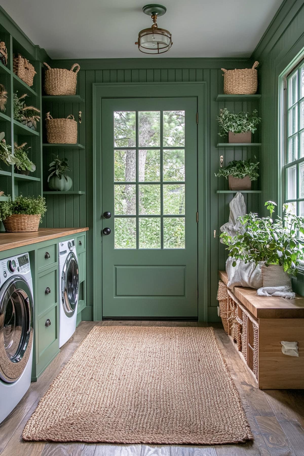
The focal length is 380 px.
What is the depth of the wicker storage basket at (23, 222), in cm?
290.8
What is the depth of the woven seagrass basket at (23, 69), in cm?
322.7
